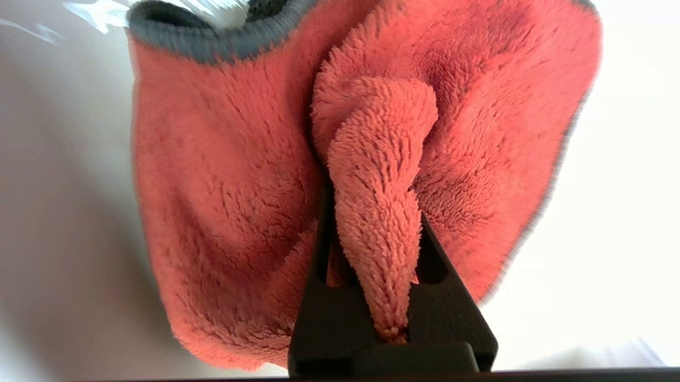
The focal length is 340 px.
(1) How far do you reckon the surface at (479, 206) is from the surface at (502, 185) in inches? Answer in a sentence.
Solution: The actual distance between the surface at (479, 206) and the surface at (502, 185) is close to 0.5 inches.
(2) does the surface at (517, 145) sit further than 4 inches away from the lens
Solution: yes
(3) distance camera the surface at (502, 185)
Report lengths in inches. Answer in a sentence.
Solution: The depth of the surface at (502, 185) is 5.1 inches.
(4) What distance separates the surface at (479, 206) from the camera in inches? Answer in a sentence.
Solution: As far as I can tell, the surface at (479, 206) is 5.0 inches from the camera.
